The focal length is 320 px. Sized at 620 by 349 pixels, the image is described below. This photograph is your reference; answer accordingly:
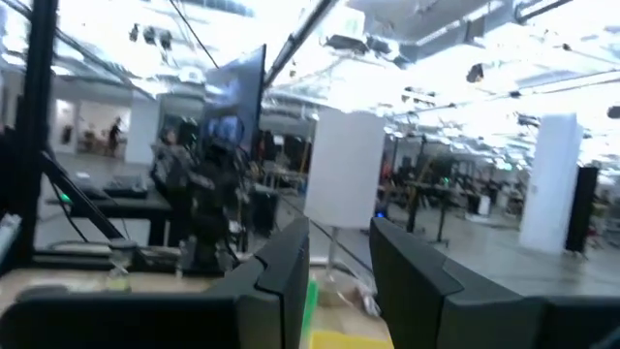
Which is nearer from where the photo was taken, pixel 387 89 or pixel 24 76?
pixel 24 76

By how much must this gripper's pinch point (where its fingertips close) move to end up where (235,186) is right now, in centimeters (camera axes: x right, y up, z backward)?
(-14.5, 0.1, -45.9)

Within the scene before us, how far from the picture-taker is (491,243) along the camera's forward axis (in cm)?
516.7

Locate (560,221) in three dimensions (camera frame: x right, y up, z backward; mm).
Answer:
(3841, -687, -4805)

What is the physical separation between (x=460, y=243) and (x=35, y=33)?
5472 millimetres

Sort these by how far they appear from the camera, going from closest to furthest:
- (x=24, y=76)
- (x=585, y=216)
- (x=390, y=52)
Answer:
1. (x=24, y=76)
2. (x=390, y=52)
3. (x=585, y=216)

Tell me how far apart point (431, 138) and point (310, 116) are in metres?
2.061

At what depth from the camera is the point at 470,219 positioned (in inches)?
226.92

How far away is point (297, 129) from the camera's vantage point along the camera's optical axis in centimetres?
491.7

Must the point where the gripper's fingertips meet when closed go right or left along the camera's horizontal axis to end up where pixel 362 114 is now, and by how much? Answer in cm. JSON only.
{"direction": "right", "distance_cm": 9.6}

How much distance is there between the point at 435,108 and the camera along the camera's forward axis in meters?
5.181

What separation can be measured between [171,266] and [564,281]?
196.71 inches

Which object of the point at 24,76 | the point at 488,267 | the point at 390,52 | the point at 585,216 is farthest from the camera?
the point at 585,216

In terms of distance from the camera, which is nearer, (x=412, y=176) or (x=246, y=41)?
(x=246, y=41)

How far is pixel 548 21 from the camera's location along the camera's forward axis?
11.395ft

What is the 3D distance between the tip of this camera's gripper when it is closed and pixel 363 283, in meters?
0.652

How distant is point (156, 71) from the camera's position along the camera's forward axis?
4498mm

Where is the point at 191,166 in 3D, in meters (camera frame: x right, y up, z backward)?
(-0.210, 0.019, -0.555)

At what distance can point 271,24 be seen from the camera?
14.118 ft

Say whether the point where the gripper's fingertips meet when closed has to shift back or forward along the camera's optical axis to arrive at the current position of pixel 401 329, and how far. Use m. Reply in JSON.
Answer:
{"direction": "back", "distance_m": 0.031}

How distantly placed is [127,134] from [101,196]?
4009 mm

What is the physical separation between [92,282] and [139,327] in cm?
73.1

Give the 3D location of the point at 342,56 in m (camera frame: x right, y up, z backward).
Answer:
(0.467, 1.757, -4.612)

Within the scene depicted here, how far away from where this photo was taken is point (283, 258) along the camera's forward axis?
0.074 metres

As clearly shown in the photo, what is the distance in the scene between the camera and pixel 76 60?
426.0 centimetres

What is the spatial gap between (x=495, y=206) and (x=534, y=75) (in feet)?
7.437

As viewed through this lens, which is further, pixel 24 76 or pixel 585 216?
pixel 585 216
